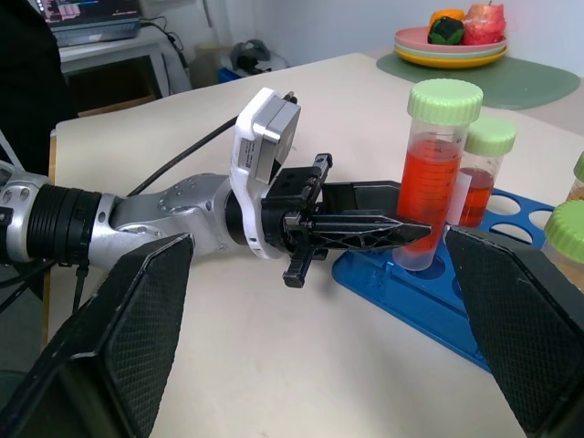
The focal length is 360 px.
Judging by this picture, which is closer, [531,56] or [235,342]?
[235,342]

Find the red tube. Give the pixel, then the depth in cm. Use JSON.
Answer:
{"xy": [431, 174], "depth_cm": 19.6}

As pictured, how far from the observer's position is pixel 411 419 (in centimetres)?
20.4

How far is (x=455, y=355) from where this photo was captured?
231mm

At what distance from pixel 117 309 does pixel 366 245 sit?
0.17 meters

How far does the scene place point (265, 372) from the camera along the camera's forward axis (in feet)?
0.77

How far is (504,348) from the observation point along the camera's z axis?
0.244 feet

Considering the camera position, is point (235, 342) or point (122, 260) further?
point (235, 342)

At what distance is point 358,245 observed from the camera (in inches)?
8.75

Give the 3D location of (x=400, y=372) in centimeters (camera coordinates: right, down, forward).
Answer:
(7.1, 9.7, 22.6)

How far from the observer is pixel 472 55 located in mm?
606

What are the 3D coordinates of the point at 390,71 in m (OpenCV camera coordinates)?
(0.193, -0.274, 0.669)

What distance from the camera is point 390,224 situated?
0.679 feet

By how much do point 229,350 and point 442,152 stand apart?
184 mm

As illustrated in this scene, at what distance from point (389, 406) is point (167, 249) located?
186 mm

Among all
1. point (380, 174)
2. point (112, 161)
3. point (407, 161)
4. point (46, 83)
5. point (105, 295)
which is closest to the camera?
point (105, 295)

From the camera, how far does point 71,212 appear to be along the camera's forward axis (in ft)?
0.83

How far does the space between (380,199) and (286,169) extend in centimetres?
7.1
